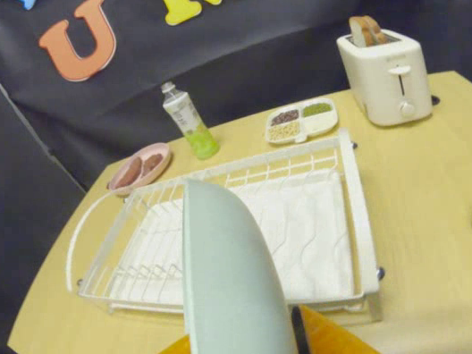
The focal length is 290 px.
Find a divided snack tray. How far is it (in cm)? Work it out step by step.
Pixel: (301, 121)
Opposite edges: (264, 132), (338, 112)
Size in pixels = √((338 - 264)² + (132 - 112)²) = 77 px
Physical size ≈ 18.0 cm
Depth = focal length · physical size / size in pixels = 290 · 18.0 / 77 = 67.8 cm
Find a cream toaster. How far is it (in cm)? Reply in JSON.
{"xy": [387, 77], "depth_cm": 41.8}
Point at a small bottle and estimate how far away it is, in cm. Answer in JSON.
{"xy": [189, 121], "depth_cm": 61.2}
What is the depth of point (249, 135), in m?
0.721
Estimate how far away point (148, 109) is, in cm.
87.1
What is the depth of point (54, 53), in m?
0.660
